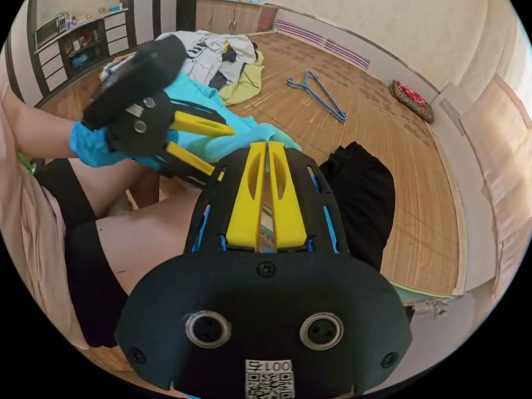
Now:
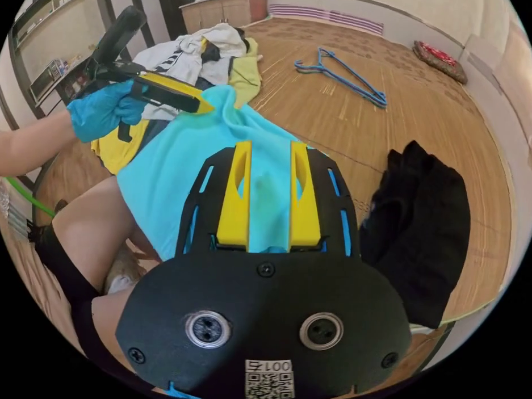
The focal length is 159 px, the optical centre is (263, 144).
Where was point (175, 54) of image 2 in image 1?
[199, 46]
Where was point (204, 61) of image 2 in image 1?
[223, 60]
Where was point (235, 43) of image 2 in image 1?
[250, 53]
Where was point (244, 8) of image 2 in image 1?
[254, 17]
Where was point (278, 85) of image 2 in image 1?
[272, 91]
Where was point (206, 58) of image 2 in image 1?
[225, 58]
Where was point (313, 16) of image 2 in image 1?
[311, 40]
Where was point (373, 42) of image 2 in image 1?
[355, 74]
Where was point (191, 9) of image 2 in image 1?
[206, 3]
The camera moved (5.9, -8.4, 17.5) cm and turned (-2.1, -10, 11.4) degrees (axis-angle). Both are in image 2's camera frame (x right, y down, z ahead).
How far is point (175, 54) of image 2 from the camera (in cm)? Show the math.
Match in image 1: (199, 46)
Lens distortion: too large to triangulate
Depth by eye: about 49.5 cm
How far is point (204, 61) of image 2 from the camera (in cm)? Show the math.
Match in image 1: (223, 60)
Lens distortion: too large to triangulate
Depth by eye: about 46.2 cm
